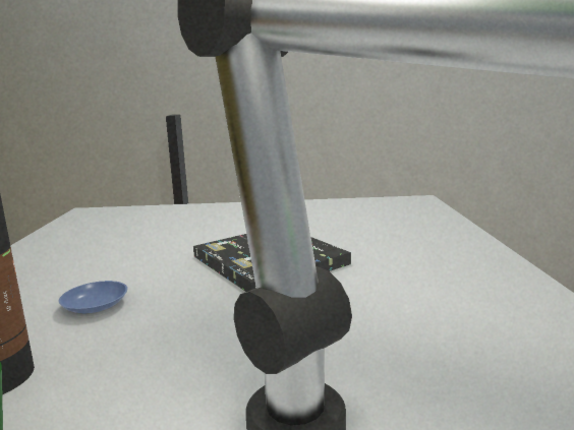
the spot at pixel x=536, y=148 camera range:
2589 millimetres.
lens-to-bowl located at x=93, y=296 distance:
738 millimetres.
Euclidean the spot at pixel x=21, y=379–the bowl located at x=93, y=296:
218 millimetres.
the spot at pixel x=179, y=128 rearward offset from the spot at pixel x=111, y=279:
1914 millimetres.
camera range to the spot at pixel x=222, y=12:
328 millimetres.
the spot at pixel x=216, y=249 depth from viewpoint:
875 millimetres.
